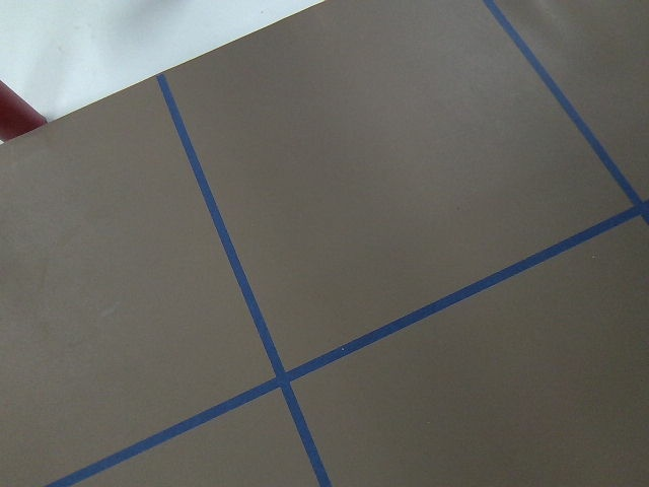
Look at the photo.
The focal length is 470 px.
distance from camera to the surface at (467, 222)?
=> 49.0 cm
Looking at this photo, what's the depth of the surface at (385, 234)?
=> 49.4 cm
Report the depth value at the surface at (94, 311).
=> 49.8 cm
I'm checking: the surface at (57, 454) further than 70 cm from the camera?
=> nope
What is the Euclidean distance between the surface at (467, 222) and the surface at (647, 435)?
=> 24.9 cm
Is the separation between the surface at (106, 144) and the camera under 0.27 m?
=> nope
